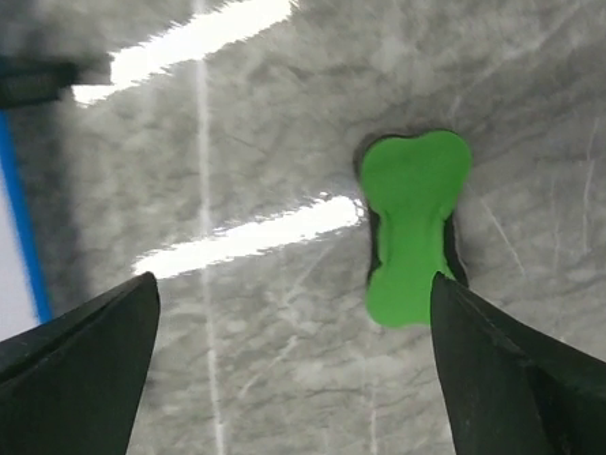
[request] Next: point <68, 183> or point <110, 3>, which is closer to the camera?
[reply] point <110, 3>
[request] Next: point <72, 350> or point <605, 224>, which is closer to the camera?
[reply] point <72, 350>
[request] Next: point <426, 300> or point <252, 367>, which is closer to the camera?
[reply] point <426, 300>
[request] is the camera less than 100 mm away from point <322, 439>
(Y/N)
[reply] N
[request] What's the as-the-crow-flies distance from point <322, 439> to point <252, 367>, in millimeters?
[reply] 49 mm
